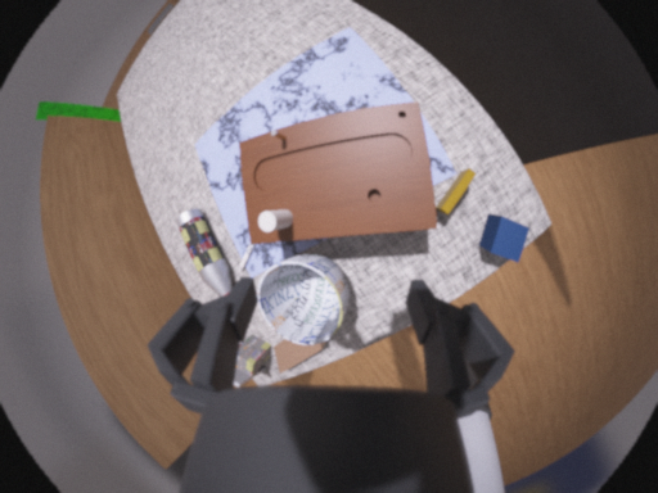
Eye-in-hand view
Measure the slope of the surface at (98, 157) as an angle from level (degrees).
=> 90 deg.
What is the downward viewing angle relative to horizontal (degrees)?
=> 70 deg.
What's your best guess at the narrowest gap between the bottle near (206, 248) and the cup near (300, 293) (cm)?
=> 9.6 cm.
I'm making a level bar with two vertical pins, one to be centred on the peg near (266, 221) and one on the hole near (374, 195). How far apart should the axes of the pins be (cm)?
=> 8.8 cm.
